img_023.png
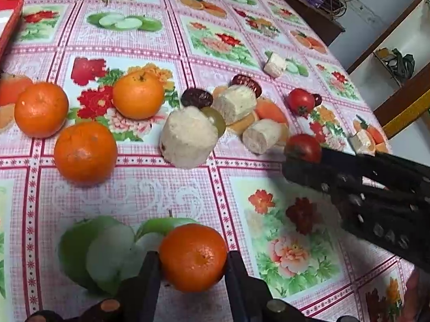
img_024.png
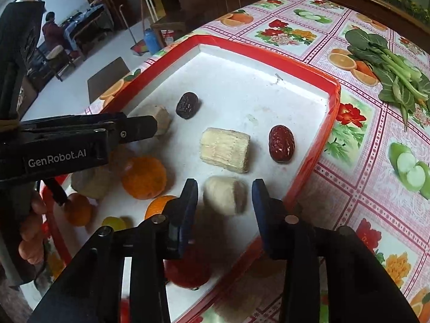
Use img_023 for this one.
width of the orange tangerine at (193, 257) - 1.2 in
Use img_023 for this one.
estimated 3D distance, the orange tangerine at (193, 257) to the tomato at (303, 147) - 4.6 in
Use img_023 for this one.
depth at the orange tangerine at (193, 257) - 4.2 in
